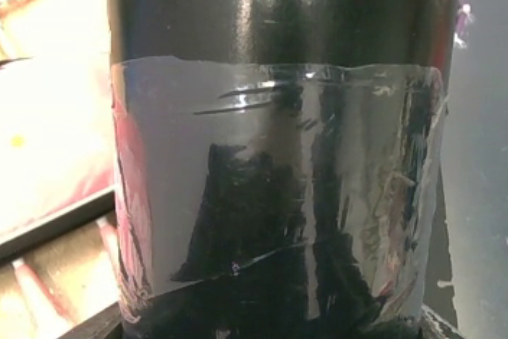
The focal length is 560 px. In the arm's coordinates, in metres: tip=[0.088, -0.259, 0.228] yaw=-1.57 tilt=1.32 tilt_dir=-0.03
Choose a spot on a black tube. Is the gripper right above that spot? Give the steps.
Black tube: pixel (285, 33)
Spot straight below the gripper: (274, 312)
Gap right in the picture ≈ -0.005 m
Gap up in the picture ≈ 0.014 m
Picture right, in the arm's axes = (cos(yaw), sin(yaw)) = (cos(-1.57), sin(-1.57)) = (0.001, -1.000)
Picture up, in the arm's axes = (-sin(yaw), cos(yaw)) = (1.000, 0.001)
Move = gap right * picture right + gap up * picture up = -0.005 * (0.001, -1.000) + 0.014 * (1.000, 0.001) = (0.014, 0.005) m
Target = tip + move = (0.088, -0.259) + (0.014, 0.005) = (0.102, -0.254) m
Length of the move = sqrt(0.014^2 + 0.005^2) = 0.015 m
Lined up (within 0.02 m)? 0.015 < 0.02, so yes
